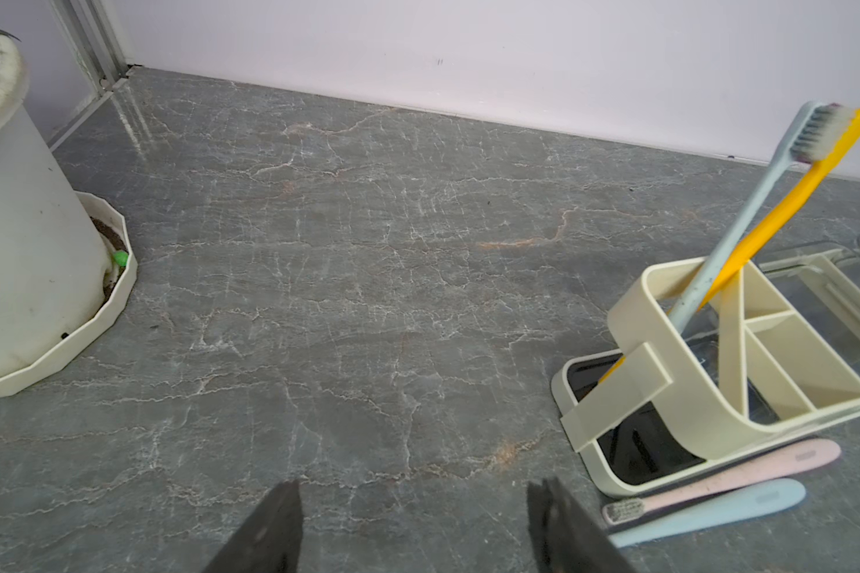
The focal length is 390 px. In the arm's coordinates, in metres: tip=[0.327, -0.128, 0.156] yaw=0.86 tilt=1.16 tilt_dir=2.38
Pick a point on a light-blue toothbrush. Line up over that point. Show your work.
Light-blue toothbrush: at (773, 495)
Going straight down, the gripper lands at: (373, 571)
Error right in the image ≈ 0.245 m
Error up in the image ≈ 0.038 m
Image right, in the arm's axes = (cos(yaw), sin(yaw)) = (cos(0.86), sin(0.86)) = (0.652, 0.758)
Image up, in the arm's axes = (-sin(yaw), cos(yaw)) = (-0.758, 0.652)
Move = error right · image right + error up · image up = 0.245 · (0.652, 0.758) + 0.038 · (-0.758, 0.652) = (0.131, 0.210) m
Goal = tip + move = (0.327, -0.128) + (0.131, 0.210) = (0.458, 0.082) m
Length of the move = √(0.131² + 0.210²) = 0.248 m
Lined up already (within 0.02 m)? 0.248 ≥ 0.02, so no
